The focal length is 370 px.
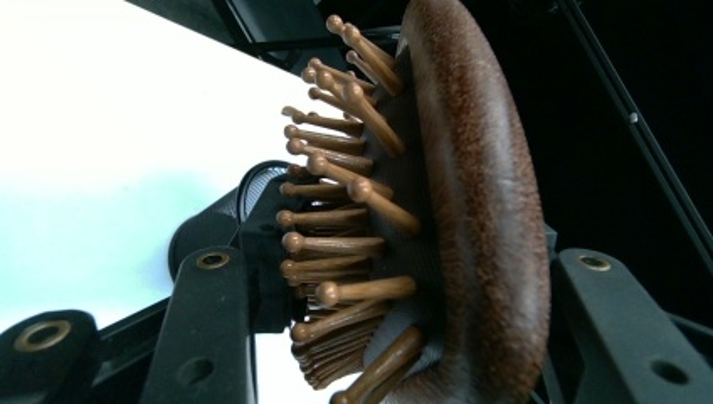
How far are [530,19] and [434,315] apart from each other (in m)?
1.352

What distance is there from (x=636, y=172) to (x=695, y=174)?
0.397ft

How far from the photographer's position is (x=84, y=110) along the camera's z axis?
0.264m

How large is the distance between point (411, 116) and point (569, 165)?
4.073ft

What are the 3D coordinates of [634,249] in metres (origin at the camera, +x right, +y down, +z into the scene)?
(0.794, 0.136, 1.031)

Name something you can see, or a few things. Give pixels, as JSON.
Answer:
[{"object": "bristles", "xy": [337, 234]}]

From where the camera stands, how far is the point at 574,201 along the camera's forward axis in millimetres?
1123

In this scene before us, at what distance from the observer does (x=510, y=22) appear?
3.908 ft

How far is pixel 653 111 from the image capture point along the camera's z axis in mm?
983

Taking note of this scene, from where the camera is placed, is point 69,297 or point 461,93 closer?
point 461,93

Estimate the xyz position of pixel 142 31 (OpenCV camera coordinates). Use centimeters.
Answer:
(-21.0, -16.7, 35.4)

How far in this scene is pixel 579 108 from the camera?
110.3 centimetres

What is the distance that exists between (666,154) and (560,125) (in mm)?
279

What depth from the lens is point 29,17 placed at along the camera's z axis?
280 millimetres

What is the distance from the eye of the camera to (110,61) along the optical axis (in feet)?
0.966

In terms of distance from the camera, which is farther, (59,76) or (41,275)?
(59,76)

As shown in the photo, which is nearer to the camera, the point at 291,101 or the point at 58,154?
the point at 58,154

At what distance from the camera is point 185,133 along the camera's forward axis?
32.3 centimetres
